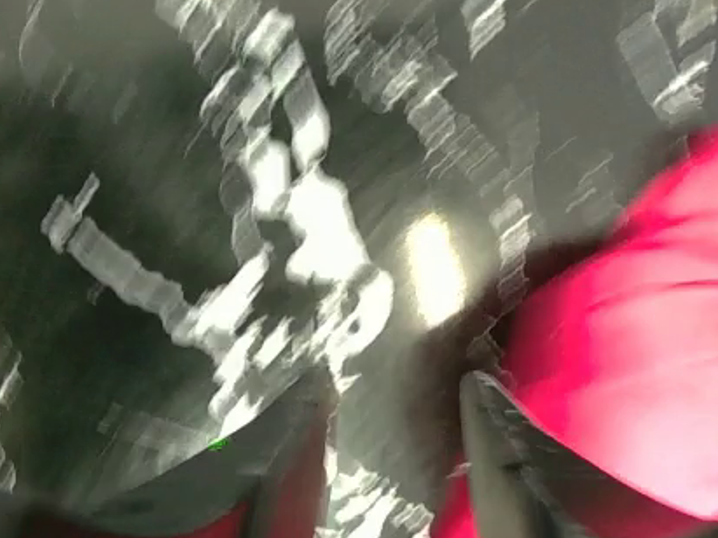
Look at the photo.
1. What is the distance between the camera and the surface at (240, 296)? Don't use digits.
Seventeen centimetres
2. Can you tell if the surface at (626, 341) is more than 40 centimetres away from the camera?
No
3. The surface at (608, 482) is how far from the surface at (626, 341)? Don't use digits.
Thirteen centimetres
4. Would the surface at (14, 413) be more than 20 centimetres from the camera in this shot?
No
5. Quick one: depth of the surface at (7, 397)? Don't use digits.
Fifteen centimetres
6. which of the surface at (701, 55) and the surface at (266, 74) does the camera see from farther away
The surface at (701, 55)
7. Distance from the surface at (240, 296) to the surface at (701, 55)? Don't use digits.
Eighteen centimetres
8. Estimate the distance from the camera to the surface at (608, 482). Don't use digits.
Eight centimetres
